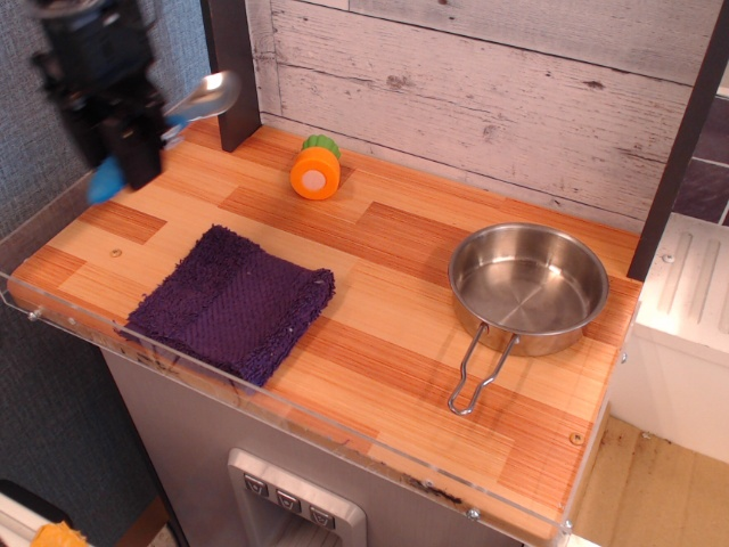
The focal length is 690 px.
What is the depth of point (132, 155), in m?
0.391
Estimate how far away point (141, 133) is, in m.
0.385
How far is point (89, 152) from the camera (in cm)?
41.9
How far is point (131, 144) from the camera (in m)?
0.387
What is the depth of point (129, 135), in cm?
38.3
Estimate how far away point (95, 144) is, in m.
0.420
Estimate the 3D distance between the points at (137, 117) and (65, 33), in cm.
5.4
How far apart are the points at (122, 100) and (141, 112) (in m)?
0.018
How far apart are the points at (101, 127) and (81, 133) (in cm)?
1.5
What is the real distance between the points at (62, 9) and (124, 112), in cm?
5.9
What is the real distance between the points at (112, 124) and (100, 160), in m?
0.057
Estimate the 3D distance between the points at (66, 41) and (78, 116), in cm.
5.5
